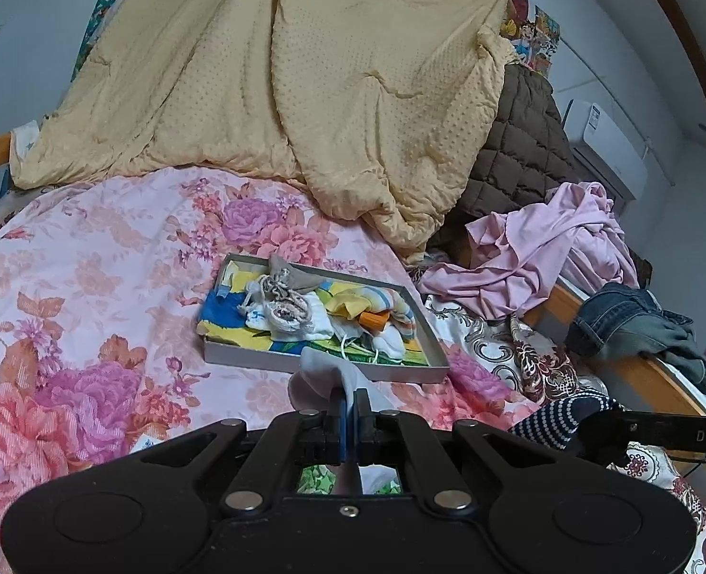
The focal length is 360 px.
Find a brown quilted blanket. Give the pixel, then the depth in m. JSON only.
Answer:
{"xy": [521, 146], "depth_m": 0.826}

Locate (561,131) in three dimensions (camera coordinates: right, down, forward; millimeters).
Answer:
(706, -540, 980)

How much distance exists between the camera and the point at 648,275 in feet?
6.95

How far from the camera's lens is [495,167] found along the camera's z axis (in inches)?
33.00

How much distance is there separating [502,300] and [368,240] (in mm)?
332

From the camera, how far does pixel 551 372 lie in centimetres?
50.8

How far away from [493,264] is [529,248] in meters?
0.09

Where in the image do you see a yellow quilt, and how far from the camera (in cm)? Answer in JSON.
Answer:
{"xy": [297, 103], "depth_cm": 85.0}

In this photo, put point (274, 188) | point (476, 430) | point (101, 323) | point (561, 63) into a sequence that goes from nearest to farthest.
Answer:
point (476, 430), point (101, 323), point (274, 188), point (561, 63)

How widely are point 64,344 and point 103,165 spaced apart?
49.6 centimetres

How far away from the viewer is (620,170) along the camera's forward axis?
1.52m

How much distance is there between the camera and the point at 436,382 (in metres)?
0.53

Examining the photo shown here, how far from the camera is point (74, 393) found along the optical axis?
247 mm

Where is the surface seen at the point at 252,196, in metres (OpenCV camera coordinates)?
(-0.216, -0.197, 0.735)

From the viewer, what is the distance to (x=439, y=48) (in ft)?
3.18

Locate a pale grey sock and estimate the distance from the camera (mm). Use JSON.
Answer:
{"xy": [326, 370], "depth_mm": 154}

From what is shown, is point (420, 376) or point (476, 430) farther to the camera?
point (420, 376)

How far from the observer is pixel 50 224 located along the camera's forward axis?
14.07 inches

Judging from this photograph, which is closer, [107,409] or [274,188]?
[107,409]

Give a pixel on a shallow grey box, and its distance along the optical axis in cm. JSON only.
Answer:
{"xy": [231, 353], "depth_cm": 42.7}

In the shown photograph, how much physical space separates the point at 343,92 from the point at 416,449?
1.05 meters
